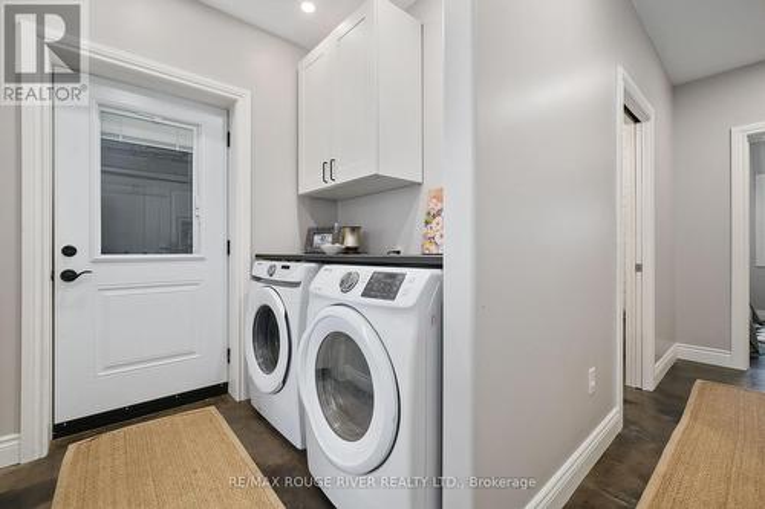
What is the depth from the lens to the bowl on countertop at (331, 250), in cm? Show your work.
Edge pixels: (321, 248), (343, 248)
Actual size parallel to the image plane ≈ 14.9 cm
Apparent size = 343 - 321 = 22 px
Focal length ≈ 330 px
Distance from the camera = focal length * actual size / apparent size = 330 * 14.9 / 22 = 223.5 cm
